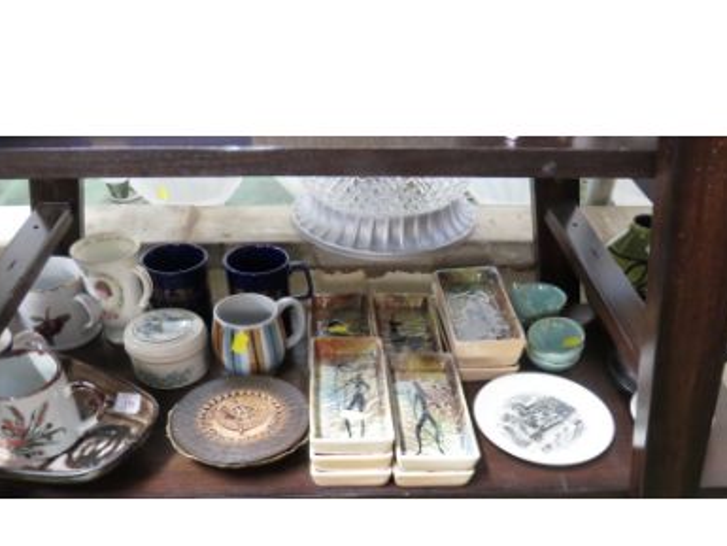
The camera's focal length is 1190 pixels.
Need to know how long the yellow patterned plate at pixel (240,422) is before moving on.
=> 16 centimetres
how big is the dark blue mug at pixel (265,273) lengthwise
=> 11 centimetres
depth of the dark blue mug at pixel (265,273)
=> 149 centimetres
